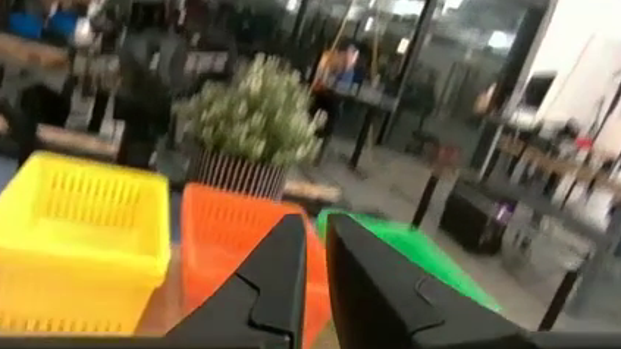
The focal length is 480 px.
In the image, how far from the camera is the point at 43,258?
0.27m

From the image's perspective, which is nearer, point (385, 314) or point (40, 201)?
point (385, 314)

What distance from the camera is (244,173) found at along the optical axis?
0.59m

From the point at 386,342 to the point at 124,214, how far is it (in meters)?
0.40

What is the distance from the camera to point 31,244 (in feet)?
0.89

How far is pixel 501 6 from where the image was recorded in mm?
4266

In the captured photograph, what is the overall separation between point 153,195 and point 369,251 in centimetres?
37.3

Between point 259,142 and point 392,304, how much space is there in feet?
1.69

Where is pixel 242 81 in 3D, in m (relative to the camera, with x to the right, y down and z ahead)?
(-0.083, -0.114, 0.578)

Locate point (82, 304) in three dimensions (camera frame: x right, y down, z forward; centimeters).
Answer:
(-14.4, 8.2, 29.4)

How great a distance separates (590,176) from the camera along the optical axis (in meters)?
3.43

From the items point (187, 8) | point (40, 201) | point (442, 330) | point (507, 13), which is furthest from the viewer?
point (507, 13)

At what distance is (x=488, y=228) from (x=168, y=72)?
352.8 cm

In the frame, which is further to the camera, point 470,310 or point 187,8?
point 187,8

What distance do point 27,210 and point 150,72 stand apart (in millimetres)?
198

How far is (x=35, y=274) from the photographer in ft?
0.90

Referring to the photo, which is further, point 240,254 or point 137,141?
point 137,141

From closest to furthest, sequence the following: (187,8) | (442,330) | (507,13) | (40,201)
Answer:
(442,330)
(40,201)
(187,8)
(507,13)

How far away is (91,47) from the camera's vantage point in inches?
19.89

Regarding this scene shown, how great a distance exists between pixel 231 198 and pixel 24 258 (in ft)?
0.68

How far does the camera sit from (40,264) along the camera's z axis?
0.891 feet

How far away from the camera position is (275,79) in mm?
583

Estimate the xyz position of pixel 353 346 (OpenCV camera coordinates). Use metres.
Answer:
(0.007, 0.030, 0.085)
